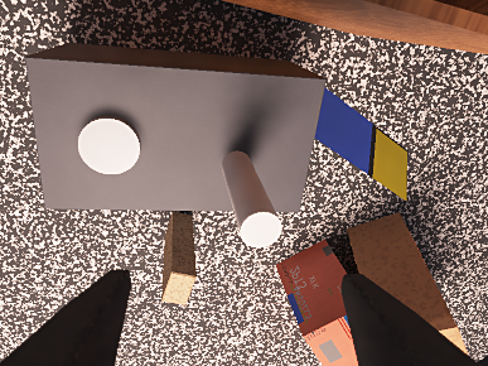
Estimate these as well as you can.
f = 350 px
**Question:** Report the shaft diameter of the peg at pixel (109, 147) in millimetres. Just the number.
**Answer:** 32

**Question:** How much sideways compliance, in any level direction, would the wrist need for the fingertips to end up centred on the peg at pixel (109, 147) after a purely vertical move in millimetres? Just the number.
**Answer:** 55

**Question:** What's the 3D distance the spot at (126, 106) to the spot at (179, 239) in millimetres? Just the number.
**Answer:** 122

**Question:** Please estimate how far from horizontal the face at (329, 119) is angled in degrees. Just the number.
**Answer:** 49

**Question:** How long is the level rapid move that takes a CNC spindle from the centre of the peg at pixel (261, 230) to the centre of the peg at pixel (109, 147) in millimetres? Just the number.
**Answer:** 72

